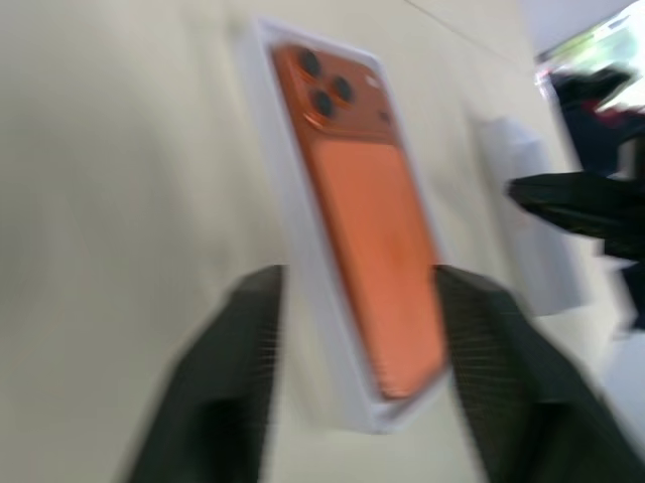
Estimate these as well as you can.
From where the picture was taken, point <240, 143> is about 17 centimeters away.
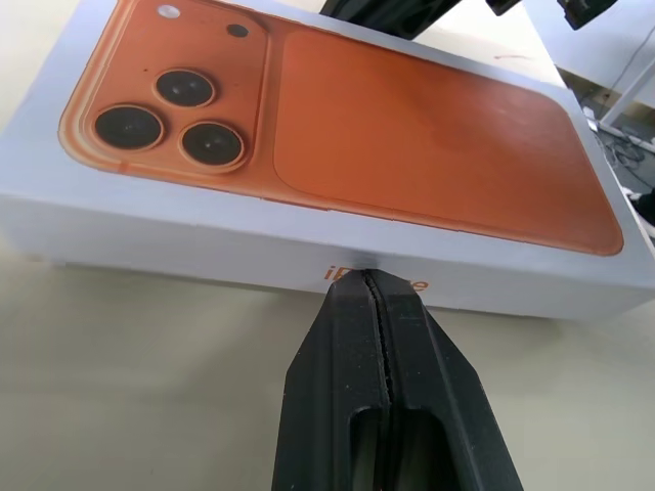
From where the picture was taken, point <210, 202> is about 8 centimeters away.
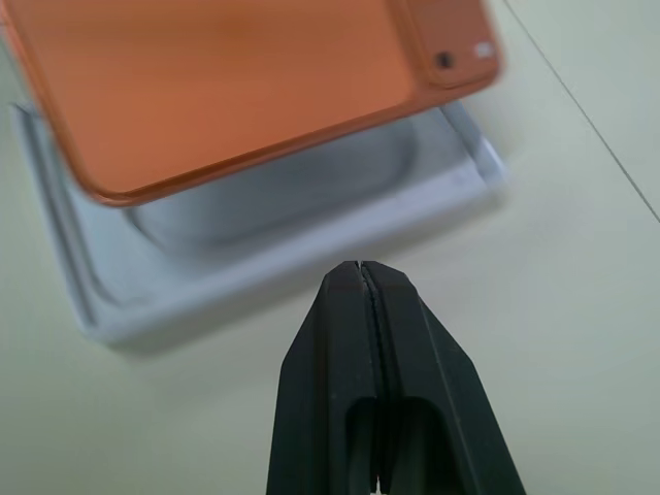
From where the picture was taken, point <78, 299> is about 15 centimeters away.
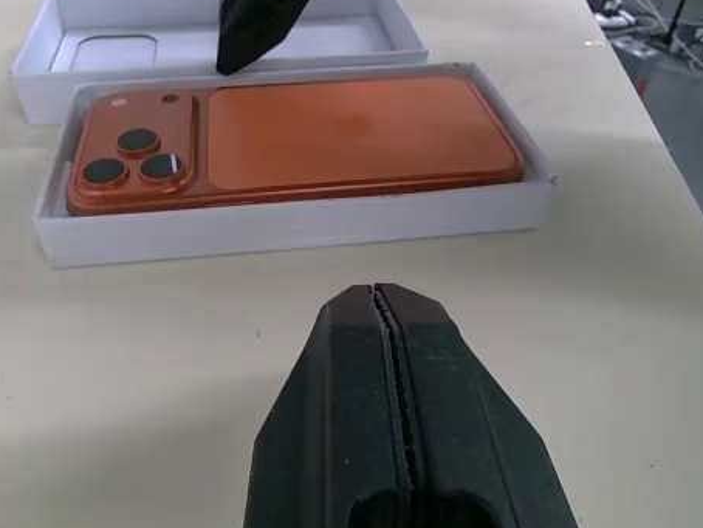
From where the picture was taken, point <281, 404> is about 7 centimeters away.
